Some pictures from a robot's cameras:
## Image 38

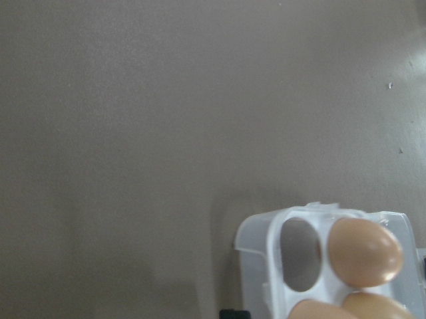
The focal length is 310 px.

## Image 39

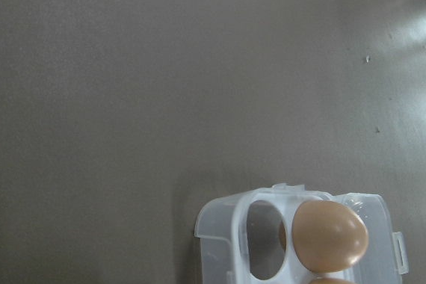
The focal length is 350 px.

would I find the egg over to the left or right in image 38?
Right
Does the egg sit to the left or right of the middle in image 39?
Right
